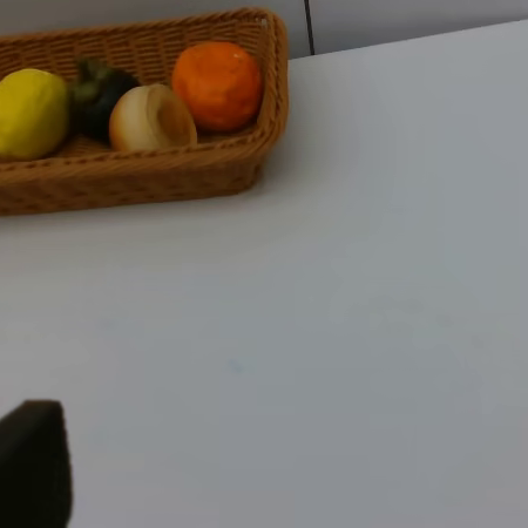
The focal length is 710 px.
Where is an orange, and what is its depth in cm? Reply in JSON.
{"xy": [217, 81], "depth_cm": 56.6}
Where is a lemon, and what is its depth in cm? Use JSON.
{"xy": [21, 114], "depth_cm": 55.5}
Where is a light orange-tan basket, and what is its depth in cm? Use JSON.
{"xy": [87, 176], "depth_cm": 49.7}
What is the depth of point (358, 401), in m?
0.425
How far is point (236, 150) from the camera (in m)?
0.498
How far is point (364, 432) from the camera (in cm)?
41.2
